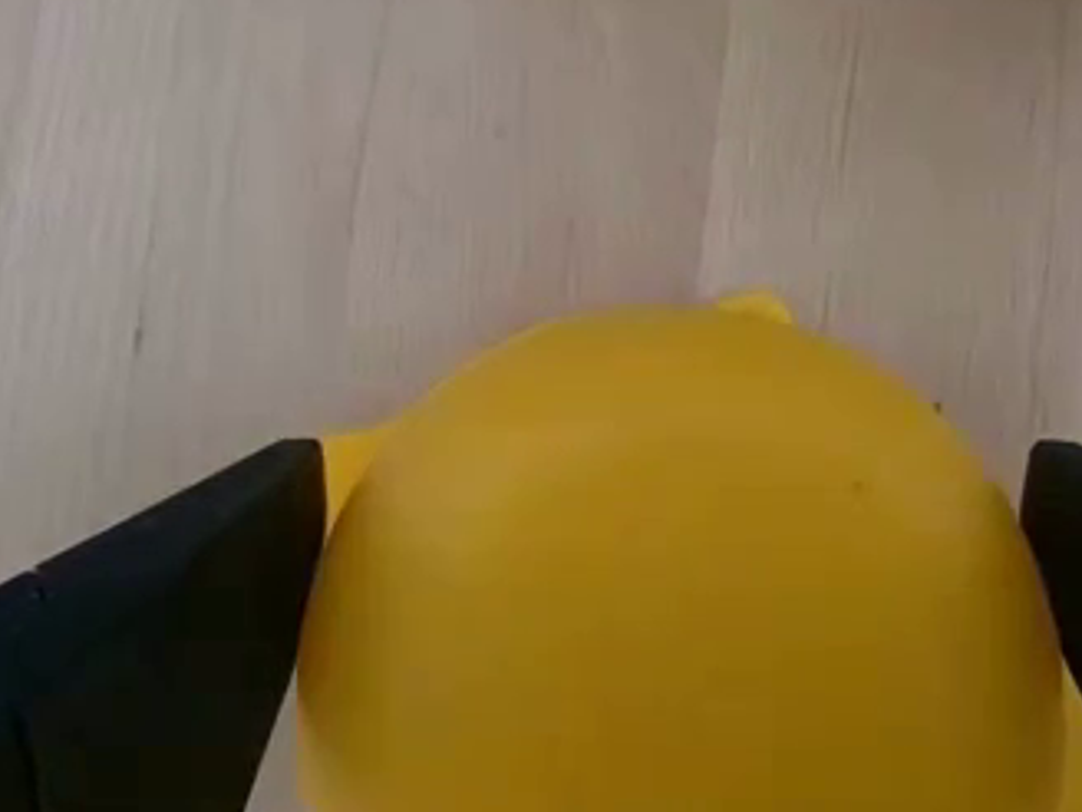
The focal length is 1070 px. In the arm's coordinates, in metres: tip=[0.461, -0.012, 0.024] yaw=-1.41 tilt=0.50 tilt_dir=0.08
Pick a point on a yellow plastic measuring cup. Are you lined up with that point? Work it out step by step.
Yellow plastic measuring cup: at (684, 582)
Going straight down, the gripper lands at: (668, 480)
Error right in the image ~ -0.001 m
Error up in the image ~ -0.008 m
Image right, in the arm's axes = (cos(yaw), sin(yaw)) = (cos(-1.41), sin(-1.41)) = (0.160, -0.987)
Image up, in the arm's axes = (-sin(yaw), cos(yaw)) = (0.987, 0.160)
Move = error right * image right + error up * image up = -0.001 * (0.160, -0.987) + (-0.008) * (0.987, 0.160) = (-0.008, 0.000) m
New position = tip + move = (0.461, -0.012) + (-0.008, 0.000) = (0.453, -0.012) m
Length of the move = sqrt((-0.008)**2 + 0.000**2) = 0.008 m
Lined up (within 0.02 m)? 0.008 < 0.02, so yes
